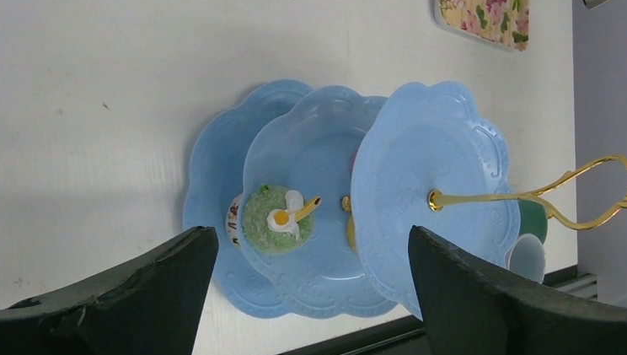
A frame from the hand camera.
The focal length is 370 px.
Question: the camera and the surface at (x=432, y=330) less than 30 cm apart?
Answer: Yes.

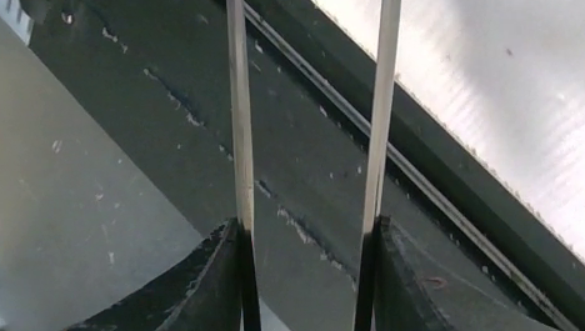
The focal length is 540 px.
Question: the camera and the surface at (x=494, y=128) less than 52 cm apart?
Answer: Yes.

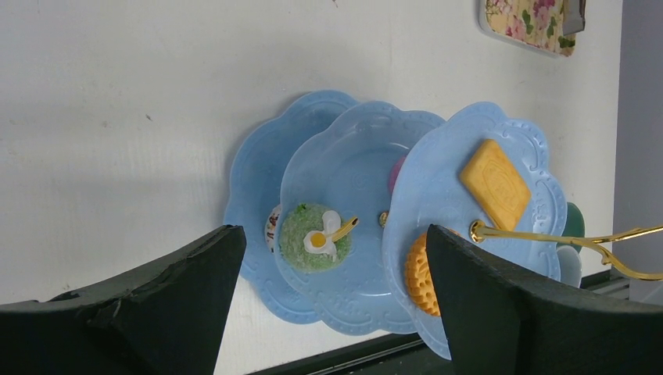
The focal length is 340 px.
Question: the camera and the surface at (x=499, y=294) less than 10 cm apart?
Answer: Yes.

